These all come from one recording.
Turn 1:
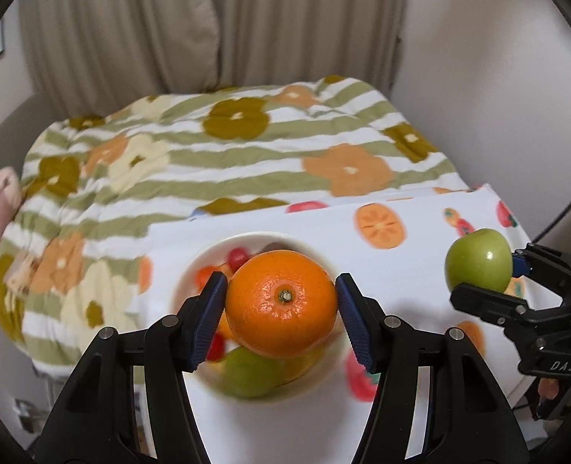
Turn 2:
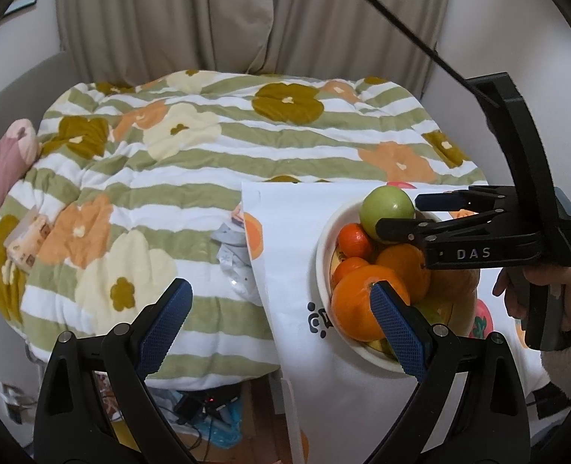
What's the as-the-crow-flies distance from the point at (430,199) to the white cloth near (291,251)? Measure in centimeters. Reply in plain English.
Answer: I get 15.7cm.
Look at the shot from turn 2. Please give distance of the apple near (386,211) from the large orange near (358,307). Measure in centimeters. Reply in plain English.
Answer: Around 9.2cm.
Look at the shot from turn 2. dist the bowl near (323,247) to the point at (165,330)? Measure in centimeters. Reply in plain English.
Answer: roughly 15.1cm
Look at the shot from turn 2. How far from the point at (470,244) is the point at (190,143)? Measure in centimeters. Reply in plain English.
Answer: Approximately 67.2cm.
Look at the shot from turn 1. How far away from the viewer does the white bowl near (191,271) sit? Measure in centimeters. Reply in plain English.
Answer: Maybe 24.6cm.
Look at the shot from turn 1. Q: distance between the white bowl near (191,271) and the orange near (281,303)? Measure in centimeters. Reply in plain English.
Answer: Close to 18.2cm.
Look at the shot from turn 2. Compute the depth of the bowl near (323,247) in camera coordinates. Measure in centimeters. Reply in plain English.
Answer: Roughly 20.6cm from the viewpoint.
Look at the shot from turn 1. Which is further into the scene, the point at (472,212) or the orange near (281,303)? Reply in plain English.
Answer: The farther one is the point at (472,212).
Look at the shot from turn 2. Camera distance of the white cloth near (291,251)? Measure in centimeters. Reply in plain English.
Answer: I'd estimate 23.9cm.
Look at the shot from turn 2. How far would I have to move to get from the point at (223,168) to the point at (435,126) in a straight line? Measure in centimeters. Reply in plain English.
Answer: ~96.7cm
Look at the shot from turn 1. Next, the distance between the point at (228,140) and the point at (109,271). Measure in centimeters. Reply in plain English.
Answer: Around 56.9cm.
